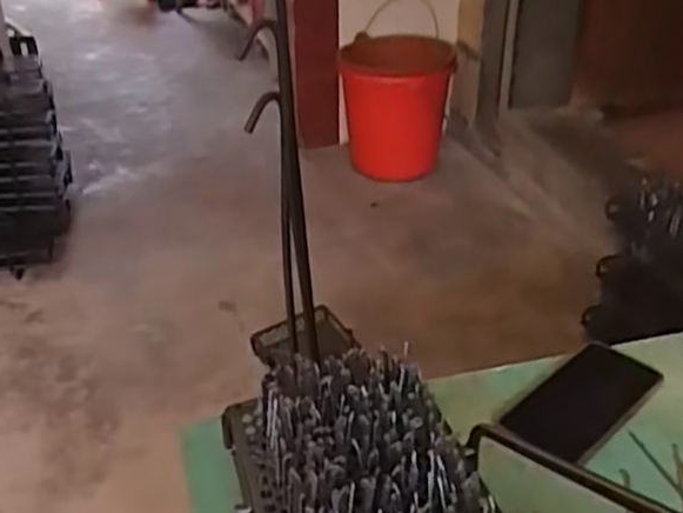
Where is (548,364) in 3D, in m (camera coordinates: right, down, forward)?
(0.194, 0.101, 0.753)

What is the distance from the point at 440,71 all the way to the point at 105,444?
1.47 m

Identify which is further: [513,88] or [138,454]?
[513,88]

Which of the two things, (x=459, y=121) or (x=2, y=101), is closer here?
(x=2, y=101)

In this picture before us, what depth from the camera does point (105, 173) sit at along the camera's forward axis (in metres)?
2.75

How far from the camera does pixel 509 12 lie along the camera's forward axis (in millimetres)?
2556

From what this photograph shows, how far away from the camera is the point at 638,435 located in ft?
2.23

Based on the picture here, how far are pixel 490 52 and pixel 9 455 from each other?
1.95 meters

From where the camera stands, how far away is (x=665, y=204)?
1.57 m

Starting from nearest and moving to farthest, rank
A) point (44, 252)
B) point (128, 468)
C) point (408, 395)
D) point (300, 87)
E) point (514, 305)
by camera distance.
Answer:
point (408, 395) → point (128, 468) → point (514, 305) → point (44, 252) → point (300, 87)

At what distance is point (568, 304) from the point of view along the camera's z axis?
1.98m

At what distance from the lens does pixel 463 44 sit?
2775 millimetres

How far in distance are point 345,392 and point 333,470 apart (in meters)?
0.07

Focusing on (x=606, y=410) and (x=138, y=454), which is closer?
(x=606, y=410)

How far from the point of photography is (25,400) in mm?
1653

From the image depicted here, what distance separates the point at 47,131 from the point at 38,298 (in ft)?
1.60

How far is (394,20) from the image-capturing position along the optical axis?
2480 mm

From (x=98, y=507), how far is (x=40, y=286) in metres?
0.79

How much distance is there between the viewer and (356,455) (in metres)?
0.48

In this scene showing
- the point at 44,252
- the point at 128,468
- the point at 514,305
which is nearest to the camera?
the point at 128,468

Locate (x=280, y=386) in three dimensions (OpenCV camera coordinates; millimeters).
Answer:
(-40, 85, 524)

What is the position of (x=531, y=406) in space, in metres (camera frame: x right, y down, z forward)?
(0.164, 0.129, 0.693)

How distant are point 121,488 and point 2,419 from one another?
0.30m
